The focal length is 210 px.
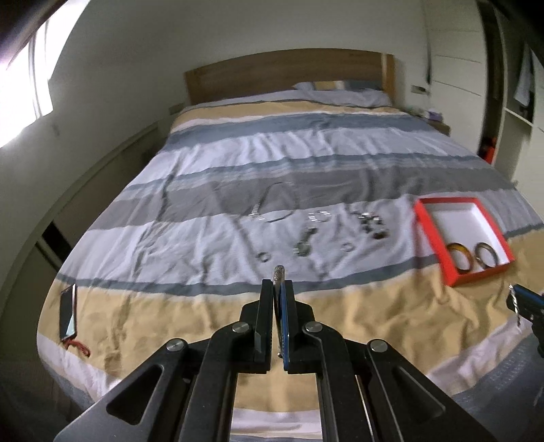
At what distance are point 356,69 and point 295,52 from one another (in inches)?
20.91

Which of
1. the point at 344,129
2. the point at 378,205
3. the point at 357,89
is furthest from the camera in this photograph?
the point at 357,89

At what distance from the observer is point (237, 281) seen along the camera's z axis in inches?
13.03

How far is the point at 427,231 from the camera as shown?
1.102 feet

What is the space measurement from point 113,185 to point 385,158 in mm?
1638

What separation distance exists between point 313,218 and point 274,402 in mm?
335

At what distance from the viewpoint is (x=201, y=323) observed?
0.918 ft

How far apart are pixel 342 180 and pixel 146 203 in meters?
0.573

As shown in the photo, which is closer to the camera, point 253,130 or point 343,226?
point 343,226

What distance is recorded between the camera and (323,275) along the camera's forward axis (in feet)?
1.050

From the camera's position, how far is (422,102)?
4.650ft

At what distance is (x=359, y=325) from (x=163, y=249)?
391 mm

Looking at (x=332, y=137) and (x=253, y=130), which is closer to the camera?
(x=332, y=137)

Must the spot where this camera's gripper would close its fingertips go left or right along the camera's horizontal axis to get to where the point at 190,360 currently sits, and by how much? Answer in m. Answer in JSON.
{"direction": "left", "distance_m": 0.032}

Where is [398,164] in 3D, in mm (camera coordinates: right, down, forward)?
(383, -211, 552)

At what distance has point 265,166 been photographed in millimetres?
621

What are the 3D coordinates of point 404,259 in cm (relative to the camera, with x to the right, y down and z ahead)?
(22.1, 4.7, 31.1)

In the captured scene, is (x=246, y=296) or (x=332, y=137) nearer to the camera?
(x=246, y=296)

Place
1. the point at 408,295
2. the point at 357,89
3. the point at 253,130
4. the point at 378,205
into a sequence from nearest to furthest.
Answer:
the point at 408,295, the point at 378,205, the point at 253,130, the point at 357,89

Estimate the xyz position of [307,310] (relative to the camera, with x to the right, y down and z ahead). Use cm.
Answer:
(1.5, 3.7, 9.1)

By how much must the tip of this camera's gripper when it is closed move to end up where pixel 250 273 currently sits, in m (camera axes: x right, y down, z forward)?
(-0.043, 0.034, 0.211)

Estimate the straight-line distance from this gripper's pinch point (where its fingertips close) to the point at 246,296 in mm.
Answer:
193

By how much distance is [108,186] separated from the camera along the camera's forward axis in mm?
1106

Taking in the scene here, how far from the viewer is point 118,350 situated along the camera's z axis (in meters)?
0.240

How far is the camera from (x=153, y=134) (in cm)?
160.1

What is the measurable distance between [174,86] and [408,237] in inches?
81.23

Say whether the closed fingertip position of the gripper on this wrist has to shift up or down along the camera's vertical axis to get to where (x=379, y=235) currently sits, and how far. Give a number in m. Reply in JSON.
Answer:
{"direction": "up", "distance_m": 0.027}
